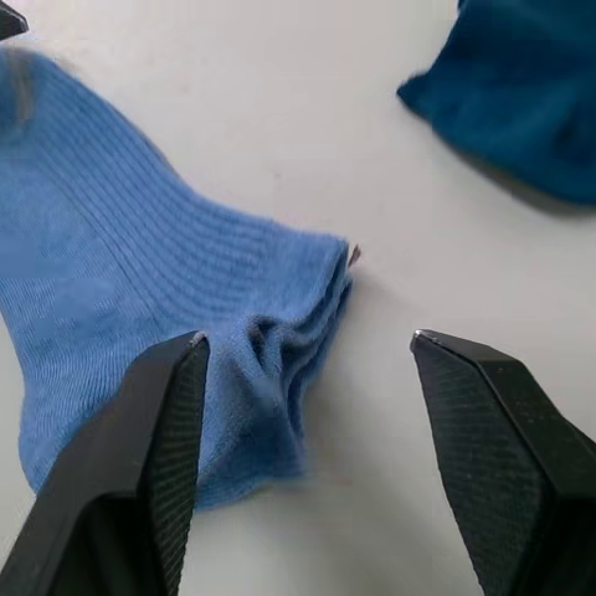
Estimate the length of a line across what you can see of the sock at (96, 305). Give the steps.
Physical size ~ 9.4 cm
Endpoints: (20, 430), (176, 175)
Size in pixels = sqrt((176 - 20)**2 + (430 - 175)**2) = 299 px
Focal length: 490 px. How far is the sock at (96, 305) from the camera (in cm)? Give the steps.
Depth = focal length * physical size / size in pixels = 490 * 9.4 / 299 = 15.4 cm
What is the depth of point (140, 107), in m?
0.21
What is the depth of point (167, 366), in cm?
7.5
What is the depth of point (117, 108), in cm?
21.2
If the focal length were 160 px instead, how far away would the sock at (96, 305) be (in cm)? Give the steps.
Depth = focal length * physical size / size in pixels = 160 * 9.4 / 299 = 5.0 cm
